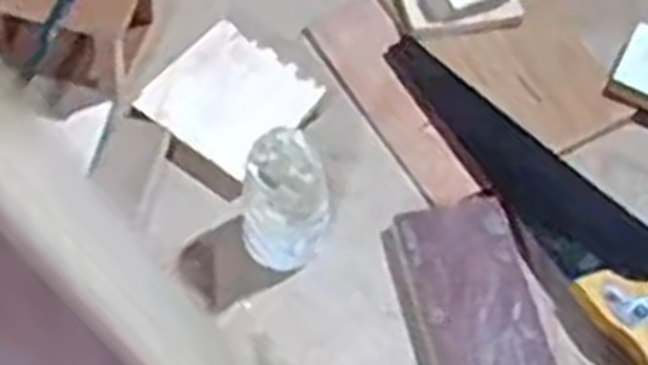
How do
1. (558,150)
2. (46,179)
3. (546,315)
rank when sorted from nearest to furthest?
(46,179)
(546,315)
(558,150)

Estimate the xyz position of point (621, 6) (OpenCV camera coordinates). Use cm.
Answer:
(26.8, -15.9, 105.1)

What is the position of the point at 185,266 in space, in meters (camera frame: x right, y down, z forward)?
(-0.103, 0.063, 0.887)

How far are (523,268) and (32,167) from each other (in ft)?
2.392

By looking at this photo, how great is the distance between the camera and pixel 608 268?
0.895 metres

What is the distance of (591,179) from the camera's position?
94.7cm

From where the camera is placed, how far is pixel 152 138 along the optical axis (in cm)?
92.5

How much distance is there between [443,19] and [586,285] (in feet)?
0.904

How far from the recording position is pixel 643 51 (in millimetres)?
1040

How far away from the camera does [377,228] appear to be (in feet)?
2.989

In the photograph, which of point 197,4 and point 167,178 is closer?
point 167,178

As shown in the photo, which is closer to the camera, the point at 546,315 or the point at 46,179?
the point at 46,179

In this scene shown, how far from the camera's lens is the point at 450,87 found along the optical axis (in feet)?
3.262

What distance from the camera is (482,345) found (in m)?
0.851

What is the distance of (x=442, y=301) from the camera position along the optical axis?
87.0cm

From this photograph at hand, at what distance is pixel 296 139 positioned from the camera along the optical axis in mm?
854

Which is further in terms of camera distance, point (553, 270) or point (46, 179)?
point (553, 270)

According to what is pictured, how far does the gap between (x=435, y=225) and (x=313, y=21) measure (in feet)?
0.810

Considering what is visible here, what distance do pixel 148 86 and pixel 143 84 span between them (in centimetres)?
2.9

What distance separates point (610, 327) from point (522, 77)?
0.249 m

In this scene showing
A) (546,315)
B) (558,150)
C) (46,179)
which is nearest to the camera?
(46,179)

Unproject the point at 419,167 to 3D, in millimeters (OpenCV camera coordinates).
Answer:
(78, -12, 961)

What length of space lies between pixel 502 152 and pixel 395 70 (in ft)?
0.400
